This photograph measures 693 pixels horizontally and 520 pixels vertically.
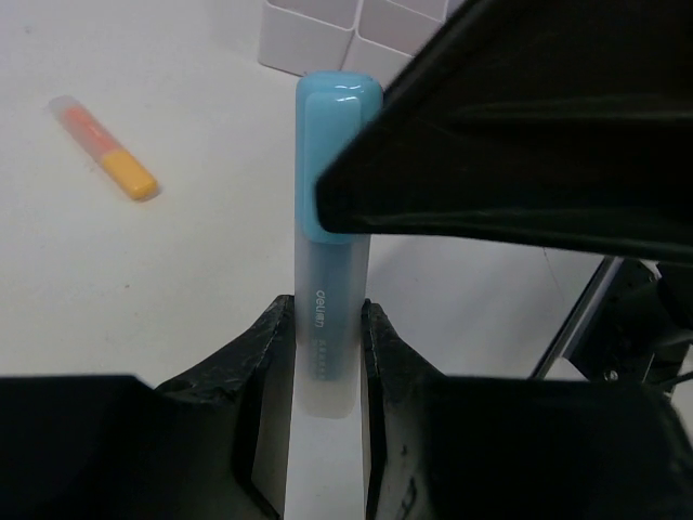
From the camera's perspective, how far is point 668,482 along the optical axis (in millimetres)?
29

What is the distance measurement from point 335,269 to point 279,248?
0.243 meters

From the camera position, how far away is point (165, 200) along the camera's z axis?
0.354m

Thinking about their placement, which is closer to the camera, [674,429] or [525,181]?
[674,429]

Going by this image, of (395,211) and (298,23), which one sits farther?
(298,23)

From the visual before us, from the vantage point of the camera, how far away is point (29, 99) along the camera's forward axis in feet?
1.173

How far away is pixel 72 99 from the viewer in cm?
37.1

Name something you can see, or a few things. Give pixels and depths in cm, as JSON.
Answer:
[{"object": "blue-capped translucent highlighter", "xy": [326, 287], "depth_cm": 13.6}]

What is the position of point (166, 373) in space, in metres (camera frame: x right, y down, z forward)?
(-0.125, 0.076, 0.293)

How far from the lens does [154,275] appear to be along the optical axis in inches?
12.66

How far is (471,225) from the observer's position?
8.8 centimetres

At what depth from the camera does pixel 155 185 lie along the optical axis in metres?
0.347

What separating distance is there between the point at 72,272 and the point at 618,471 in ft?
1.146

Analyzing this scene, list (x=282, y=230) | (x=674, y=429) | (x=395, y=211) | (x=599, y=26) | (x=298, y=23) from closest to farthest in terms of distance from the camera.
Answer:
(x=674, y=429), (x=599, y=26), (x=395, y=211), (x=282, y=230), (x=298, y=23)

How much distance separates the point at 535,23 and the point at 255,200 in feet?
1.089

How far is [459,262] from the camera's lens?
429 mm

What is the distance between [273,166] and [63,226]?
0.182m

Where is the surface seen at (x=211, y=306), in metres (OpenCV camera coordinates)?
(-0.103, 0.032, 0.326)
